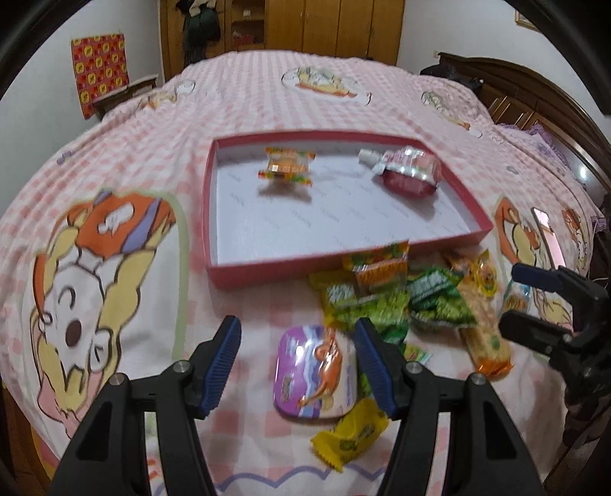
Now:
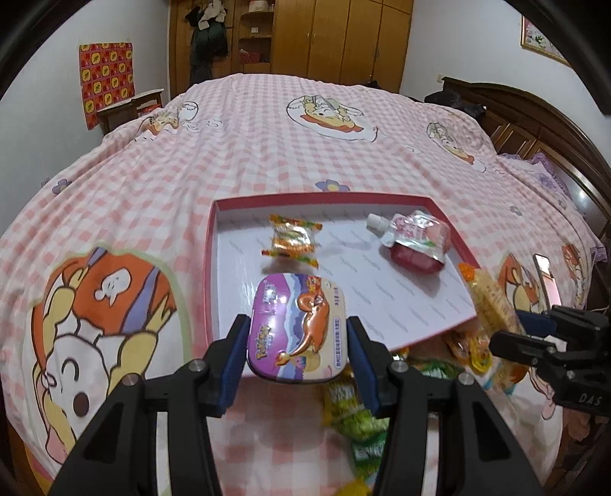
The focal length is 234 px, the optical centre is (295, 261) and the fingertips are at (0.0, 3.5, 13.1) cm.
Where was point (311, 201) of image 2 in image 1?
[305, 138]
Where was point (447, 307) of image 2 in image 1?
[443, 231]
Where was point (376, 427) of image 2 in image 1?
[385, 321]
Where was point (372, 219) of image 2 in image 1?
[364, 154]
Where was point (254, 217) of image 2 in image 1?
[251, 154]
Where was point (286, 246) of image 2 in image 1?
[281, 168]
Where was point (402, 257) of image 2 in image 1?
[394, 183]
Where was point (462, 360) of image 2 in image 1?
[464, 277]
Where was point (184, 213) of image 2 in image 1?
[186, 154]
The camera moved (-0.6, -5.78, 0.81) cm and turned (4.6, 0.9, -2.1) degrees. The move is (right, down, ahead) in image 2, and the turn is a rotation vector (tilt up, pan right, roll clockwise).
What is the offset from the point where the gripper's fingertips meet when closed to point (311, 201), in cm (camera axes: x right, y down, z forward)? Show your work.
In image 1: (305, 138)
Lens distortion: too large to triangulate
Depth by eye ≈ 25.2 cm
Right of the camera ≈ 1.8 cm
Down from the camera ≈ -6.6 cm
From the fingertips = (right, down, depth) - fingertips = (1.8, -6.6, 25.2) - (0.0, 3.5, 13.1) = (1.8, -10.1, 12.1) cm
Between the fingers? no
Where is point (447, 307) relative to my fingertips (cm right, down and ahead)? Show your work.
In image 1: (443, 231)
Lens distortion: too large to triangulate
Depth by eye ≈ 21.0 cm
Right of the camera ≈ 16.3 cm
Down from the camera ≈ 5.0 cm
From the fingertips = (right, down, depth) - fingertips = (16.3, 5.0, 21.0) - (0.0, 3.5, 13.1) = (16.3, 1.5, 7.9) cm
Between the fingers? no
